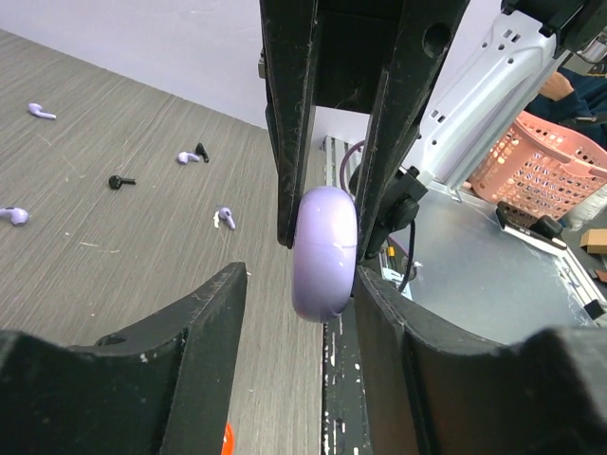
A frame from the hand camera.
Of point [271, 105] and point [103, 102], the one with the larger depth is point [103, 102].
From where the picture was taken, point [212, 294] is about 11 cm away.
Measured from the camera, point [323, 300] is 12 cm away.
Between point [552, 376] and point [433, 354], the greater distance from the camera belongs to point [433, 354].
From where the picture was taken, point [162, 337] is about 7 cm away.
